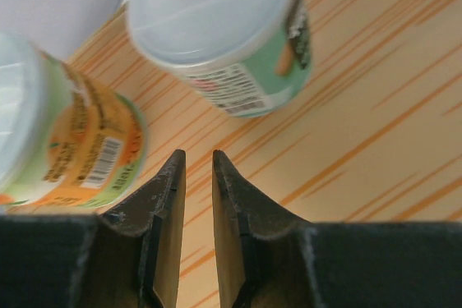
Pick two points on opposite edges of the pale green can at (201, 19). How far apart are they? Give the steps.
Real span ~ 7.5 cm
Edges: (127, 19), (308, 19)
Span in the image = 308 - 127 = 181 px
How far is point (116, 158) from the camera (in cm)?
16.5
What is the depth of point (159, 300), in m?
0.069
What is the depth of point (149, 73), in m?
0.202
